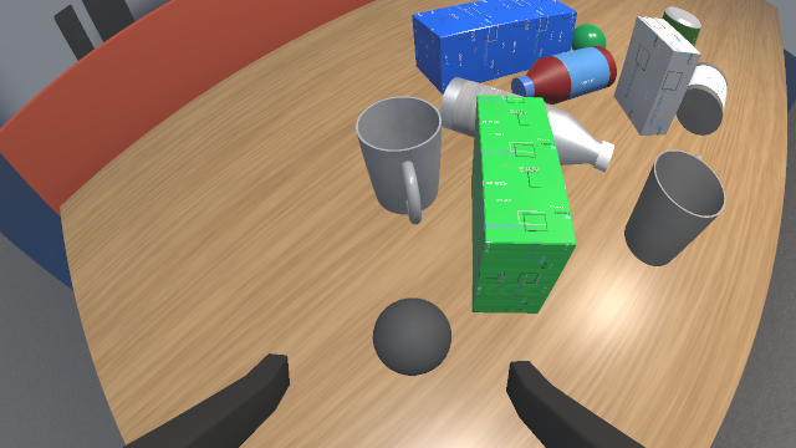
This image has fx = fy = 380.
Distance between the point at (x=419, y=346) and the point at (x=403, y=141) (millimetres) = 209 mm
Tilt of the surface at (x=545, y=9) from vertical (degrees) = 89°
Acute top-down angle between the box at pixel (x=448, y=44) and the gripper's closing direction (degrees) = 24°
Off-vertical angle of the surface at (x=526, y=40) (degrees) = 0°
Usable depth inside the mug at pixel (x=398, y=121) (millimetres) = 82 mm
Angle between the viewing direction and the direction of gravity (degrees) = 35°
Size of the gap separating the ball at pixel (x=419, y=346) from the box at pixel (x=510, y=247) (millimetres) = 26 mm
